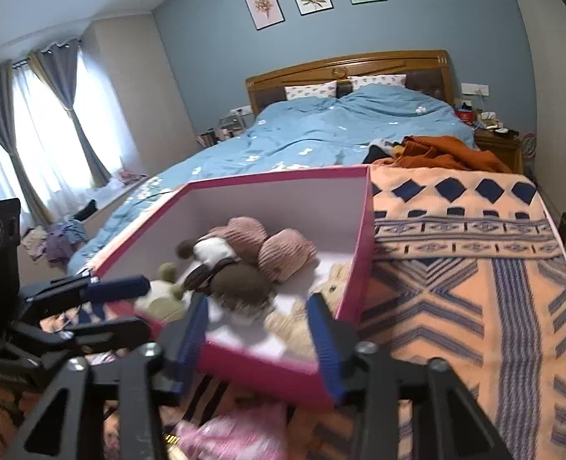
Find the distance between the point at <390, 318> and the camera.
(A) 10.9 centimetres (B) 23.6 centimetres
Answer: B
Which sits further from the lens, the point at <206, 32> or the point at <130, 343>?
(A) the point at <206, 32> (B) the point at <130, 343>
Answer: A
Which is more close to camera, the point at <179, 98> or the point at <375, 214>?
(A) the point at <179, 98> (B) the point at <375, 214>
Answer: B
Is the point at <225, 419> out past 8 centimetres from the camera?
(A) No (B) Yes
Answer: B
Determine whether the point at <177, 40> is located at a distance greater than 510 centimetres from the camera.
(A) Yes (B) No
Answer: B
what's the real distance the point at <179, 98> to the point at <225, 419>
(A) 311.2 centimetres (B) 175.6 centimetres
Answer: A
